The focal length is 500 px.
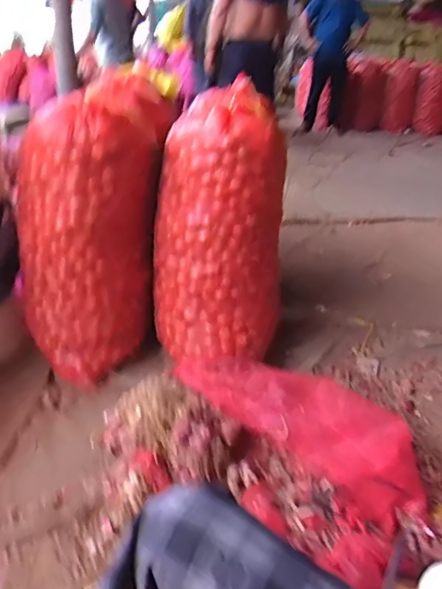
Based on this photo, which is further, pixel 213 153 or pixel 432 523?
pixel 213 153

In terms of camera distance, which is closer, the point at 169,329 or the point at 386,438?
the point at 386,438

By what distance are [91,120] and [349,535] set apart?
3.496ft

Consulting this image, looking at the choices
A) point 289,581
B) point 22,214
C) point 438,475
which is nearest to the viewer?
point 289,581

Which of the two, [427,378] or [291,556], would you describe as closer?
[291,556]

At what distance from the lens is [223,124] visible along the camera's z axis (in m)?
1.240

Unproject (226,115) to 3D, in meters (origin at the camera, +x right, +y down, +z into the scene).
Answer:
(0.013, -0.447, 1.237)

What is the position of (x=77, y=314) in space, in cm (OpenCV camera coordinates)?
(-41.6, 5.6, 144.3)

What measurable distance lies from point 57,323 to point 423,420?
109.2 centimetres

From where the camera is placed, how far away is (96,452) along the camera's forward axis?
4.010 feet

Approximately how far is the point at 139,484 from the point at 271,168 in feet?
2.903

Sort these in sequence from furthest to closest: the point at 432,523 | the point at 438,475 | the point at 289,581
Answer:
the point at 438,475, the point at 432,523, the point at 289,581

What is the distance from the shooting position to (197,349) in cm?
147.1

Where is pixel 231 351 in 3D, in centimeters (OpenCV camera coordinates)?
(3.1, 17.0, 148.2)

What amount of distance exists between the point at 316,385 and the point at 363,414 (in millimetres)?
140

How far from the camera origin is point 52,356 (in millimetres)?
1451

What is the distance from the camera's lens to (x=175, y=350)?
150.3 cm

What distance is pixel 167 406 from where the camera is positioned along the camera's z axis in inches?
47.80

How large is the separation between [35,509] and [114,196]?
2.519 ft

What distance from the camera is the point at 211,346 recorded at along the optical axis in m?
1.468

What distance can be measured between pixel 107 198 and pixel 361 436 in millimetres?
900

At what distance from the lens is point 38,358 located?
1621 millimetres

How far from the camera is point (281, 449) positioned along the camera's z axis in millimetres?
1234
